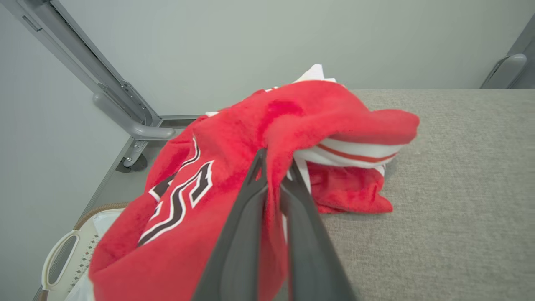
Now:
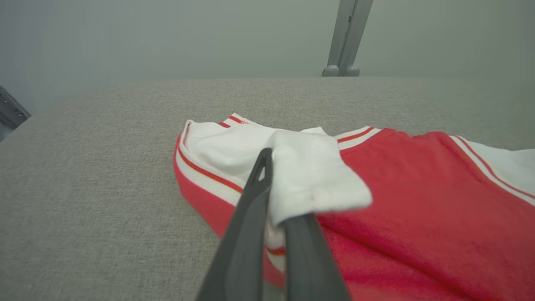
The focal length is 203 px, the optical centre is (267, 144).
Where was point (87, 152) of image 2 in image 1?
[345, 236]
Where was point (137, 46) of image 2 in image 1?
[271, 38]
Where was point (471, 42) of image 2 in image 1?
out of view
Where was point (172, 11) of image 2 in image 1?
out of view
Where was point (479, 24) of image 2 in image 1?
out of view
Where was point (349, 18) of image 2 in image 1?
out of view
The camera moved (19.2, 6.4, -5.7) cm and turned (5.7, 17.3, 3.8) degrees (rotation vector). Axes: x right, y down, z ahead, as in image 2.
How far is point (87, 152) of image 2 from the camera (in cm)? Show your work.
Same point in image 1: (345, 236)
Lens distortion: too large to triangulate
Depth: about 19.3 cm
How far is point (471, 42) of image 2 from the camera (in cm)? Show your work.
Same point in image 1: out of view, so can't triangulate
Depth: about 51.9 cm
